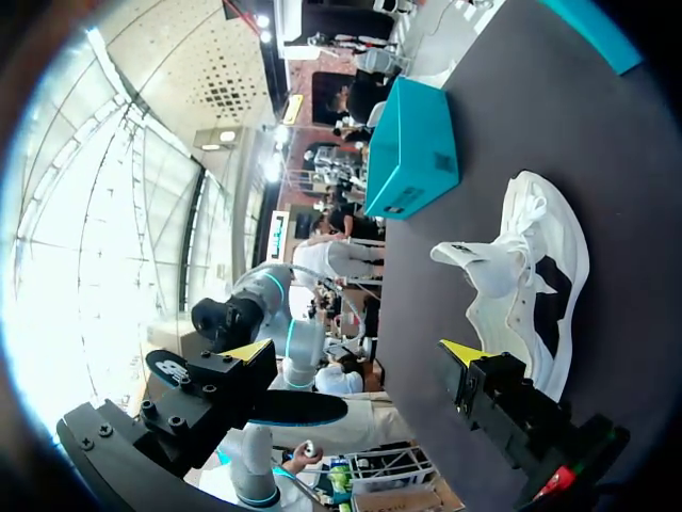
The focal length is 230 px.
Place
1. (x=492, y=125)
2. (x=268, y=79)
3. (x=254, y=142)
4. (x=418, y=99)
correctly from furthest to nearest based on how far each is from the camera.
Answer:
(x=254, y=142)
(x=268, y=79)
(x=418, y=99)
(x=492, y=125)

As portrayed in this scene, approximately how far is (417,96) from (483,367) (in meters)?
0.583

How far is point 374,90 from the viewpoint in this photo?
1.586 meters

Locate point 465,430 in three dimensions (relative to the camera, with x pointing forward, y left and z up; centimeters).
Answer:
(29.2, -20.0, -31.0)

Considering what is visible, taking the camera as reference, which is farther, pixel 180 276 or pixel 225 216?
pixel 225 216

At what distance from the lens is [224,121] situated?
464.6 centimetres

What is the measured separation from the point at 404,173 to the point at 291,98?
634.7 cm

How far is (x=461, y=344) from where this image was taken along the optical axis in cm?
37.7

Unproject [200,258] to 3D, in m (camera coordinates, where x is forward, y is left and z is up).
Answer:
(5.543, 4.644, 0.113)

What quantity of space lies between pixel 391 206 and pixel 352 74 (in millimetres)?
5243

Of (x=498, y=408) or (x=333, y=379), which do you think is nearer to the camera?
(x=498, y=408)

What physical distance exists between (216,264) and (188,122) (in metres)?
4.319

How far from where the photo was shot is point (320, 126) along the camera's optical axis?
5348 millimetres

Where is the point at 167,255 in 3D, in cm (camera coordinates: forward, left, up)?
(433.9, 493.6, 18.3)

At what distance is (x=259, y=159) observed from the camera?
5637mm

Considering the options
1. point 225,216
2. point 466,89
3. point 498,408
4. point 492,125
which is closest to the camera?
point 498,408

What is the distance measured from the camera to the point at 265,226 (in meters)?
6.413

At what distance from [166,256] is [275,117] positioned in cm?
473.9

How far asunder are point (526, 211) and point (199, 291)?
735.8 centimetres

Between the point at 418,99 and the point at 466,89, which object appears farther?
the point at 418,99

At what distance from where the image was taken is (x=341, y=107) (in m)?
1.767

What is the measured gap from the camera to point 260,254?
6.468 m

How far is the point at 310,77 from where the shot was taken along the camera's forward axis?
13.796ft
